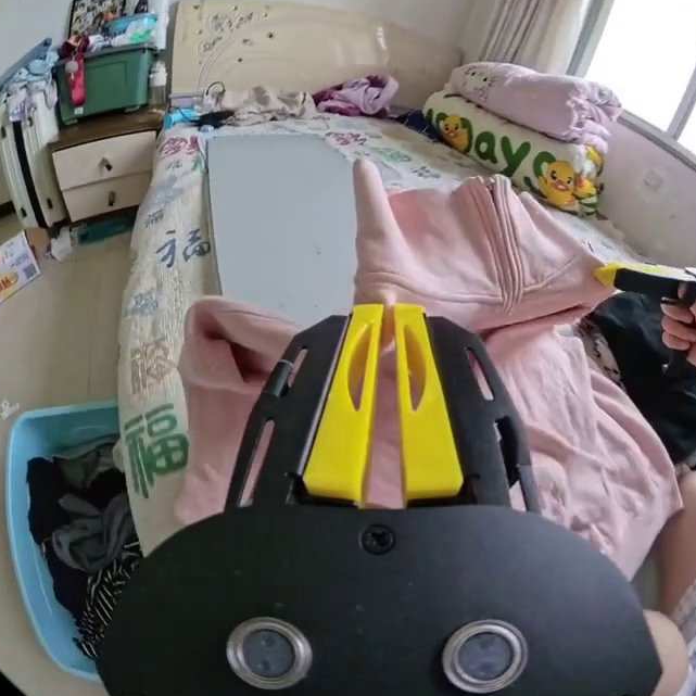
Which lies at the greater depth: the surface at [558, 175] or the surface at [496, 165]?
The surface at [496, 165], I'd say.
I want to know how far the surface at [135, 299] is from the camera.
Close to 46.8 cm.
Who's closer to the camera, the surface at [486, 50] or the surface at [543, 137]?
The surface at [543, 137], by the look of it.
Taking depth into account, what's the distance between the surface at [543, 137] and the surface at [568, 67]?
I'd say 96.1 cm.
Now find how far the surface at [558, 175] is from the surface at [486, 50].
Somewhere around 130.0 cm.
